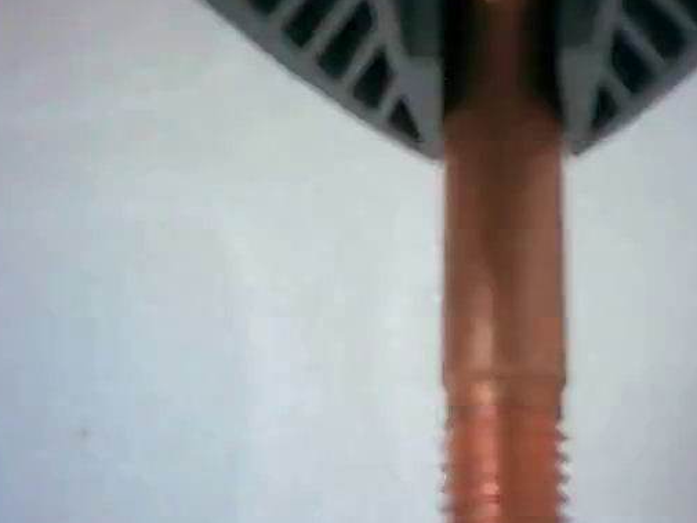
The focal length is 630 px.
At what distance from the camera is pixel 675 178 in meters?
0.17

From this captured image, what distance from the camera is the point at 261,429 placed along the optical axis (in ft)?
0.69

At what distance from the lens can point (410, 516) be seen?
23.6 cm

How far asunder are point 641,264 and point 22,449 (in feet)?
0.68

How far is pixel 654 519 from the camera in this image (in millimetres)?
241

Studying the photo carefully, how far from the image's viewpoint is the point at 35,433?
208mm

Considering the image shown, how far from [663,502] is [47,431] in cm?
22.1

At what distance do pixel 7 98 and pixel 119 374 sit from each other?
8.9cm

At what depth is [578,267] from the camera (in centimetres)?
18.3

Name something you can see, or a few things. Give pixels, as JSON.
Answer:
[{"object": "copper bolt", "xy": [500, 358]}]

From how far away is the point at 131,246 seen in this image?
17.2 centimetres

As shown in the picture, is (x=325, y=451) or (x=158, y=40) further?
(x=325, y=451)

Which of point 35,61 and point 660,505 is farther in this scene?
point 660,505

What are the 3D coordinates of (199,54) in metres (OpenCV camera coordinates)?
(-0.035, -0.049, 0.146)

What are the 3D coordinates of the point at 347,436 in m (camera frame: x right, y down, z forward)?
(-0.001, 0.060, 0.214)

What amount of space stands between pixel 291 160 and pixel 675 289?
11.8cm

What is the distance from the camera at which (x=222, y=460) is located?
0.22m

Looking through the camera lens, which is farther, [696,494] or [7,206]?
[696,494]
